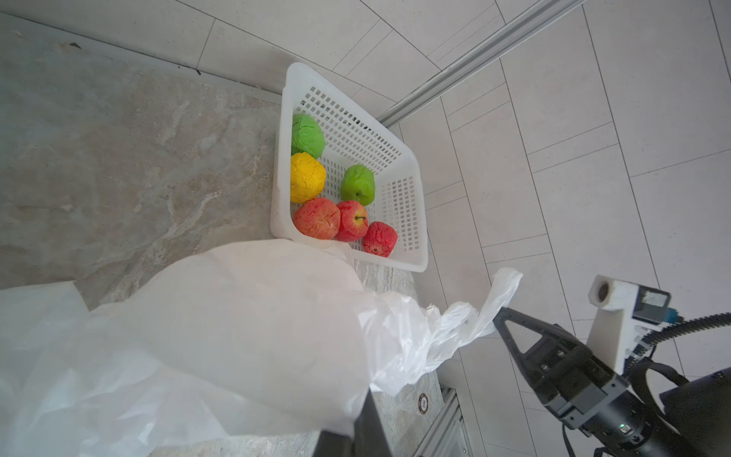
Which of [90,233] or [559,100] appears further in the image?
[559,100]

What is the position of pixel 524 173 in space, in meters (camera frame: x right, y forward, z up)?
(0.354, 0.541, 0.125)

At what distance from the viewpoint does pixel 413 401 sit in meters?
0.576

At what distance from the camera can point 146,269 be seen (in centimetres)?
28.4

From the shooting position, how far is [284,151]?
331 mm

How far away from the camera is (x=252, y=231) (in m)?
0.379

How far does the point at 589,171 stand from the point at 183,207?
674 mm

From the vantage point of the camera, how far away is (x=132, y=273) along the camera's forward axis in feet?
0.901

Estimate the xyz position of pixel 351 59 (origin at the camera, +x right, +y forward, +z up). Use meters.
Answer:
(-0.011, 0.459, 0.297)

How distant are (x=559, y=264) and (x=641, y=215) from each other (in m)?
0.143

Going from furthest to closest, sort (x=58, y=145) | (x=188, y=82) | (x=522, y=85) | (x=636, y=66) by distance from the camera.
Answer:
1. (x=522, y=85)
2. (x=636, y=66)
3. (x=188, y=82)
4. (x=58, y=145)

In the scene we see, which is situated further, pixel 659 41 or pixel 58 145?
pixel 659 41

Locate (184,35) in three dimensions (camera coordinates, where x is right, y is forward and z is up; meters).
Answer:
(-0.229, 0.339, 0.249)

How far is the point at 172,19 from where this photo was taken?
318 millimetres

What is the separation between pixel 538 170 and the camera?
0.525 metres

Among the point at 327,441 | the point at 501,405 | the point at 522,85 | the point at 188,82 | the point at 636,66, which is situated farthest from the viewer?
the point at 501,405

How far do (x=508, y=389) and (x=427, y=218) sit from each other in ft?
1.450

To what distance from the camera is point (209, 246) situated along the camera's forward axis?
0.334 metres

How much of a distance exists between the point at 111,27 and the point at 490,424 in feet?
3.315

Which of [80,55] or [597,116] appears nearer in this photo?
[80,55]

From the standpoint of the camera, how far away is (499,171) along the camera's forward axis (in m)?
0.569

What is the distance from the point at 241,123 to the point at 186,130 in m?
0.082

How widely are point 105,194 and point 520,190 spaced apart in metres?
0.681
